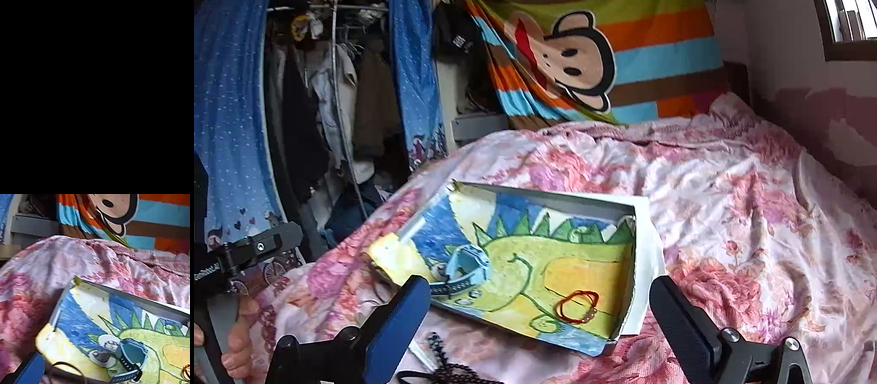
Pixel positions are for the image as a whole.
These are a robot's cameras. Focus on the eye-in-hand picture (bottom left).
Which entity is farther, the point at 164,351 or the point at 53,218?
the point at 53,218

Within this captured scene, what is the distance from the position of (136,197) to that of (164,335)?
143.6 cm

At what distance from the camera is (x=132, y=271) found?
0.975m

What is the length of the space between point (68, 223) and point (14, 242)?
48.9cm

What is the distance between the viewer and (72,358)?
0.292 metres

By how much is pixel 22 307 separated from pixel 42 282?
9.8 centimetres

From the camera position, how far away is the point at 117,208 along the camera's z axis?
4.947ft

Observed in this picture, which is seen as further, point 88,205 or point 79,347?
point 88,205

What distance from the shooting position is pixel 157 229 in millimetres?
1586

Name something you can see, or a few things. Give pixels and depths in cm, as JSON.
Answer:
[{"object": "blue watch", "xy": [130, 358], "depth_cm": 29.2}, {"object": "shallow white box", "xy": [155, 304], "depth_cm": 46.7}]

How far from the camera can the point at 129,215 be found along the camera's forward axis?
5.043 ft

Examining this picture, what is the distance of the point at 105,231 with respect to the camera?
1476 millimetres

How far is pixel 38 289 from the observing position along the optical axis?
0.440 meters

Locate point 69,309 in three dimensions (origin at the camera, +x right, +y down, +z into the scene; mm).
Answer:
(-55, 43, 391)

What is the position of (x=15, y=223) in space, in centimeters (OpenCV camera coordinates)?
(-62.9, -51.1, 128.7)

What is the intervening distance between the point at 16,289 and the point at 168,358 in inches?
15.30

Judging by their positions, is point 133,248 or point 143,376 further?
point 133,248

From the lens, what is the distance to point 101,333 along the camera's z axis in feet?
1.212
